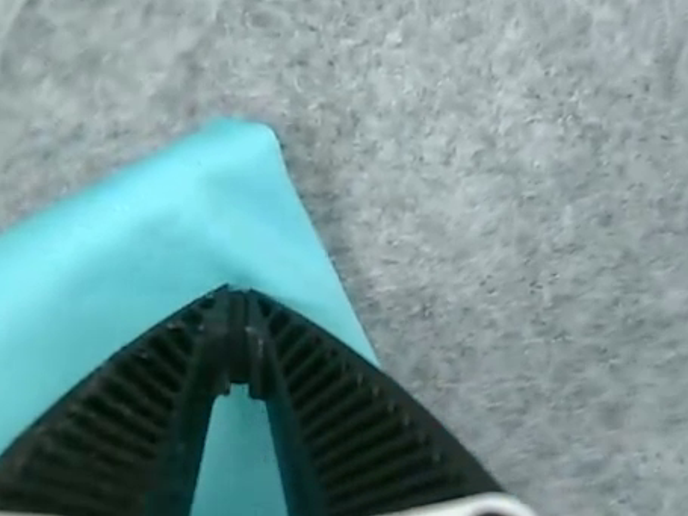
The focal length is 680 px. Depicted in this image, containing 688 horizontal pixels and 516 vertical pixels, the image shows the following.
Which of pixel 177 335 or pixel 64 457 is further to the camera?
pixel 177 335

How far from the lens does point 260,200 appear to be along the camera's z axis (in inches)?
5.07

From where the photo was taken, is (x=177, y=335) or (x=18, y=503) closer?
(x=18, y=503)

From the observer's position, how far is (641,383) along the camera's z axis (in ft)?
0.54

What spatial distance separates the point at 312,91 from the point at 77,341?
6.6 cm

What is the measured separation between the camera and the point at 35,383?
130 millimetres

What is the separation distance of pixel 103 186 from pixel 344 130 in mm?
48

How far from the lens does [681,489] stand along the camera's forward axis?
179 millimetres

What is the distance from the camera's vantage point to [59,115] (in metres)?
0.13

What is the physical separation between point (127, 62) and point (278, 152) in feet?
0.11

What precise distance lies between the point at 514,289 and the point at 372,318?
31 mm

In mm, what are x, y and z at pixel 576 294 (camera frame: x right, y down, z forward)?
(50, 8, 155)

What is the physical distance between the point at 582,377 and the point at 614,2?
0.267 feet

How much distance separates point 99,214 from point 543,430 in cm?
11.1

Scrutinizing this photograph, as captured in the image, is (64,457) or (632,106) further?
(632,106)

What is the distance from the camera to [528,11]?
13.2 cm

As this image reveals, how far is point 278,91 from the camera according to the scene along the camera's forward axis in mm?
130

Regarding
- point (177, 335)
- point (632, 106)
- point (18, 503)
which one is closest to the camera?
point (18, 503)

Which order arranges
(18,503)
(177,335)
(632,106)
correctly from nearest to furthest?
(18,503) → (177,335) → (632,106)

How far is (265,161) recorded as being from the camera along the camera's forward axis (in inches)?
5.02

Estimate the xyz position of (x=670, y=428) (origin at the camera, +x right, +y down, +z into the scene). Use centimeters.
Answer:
(7.7, 4.0, 17.2)

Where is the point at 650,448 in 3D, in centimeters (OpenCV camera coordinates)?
(7.3, 4.5, 17.3)

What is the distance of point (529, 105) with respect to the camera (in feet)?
0.45
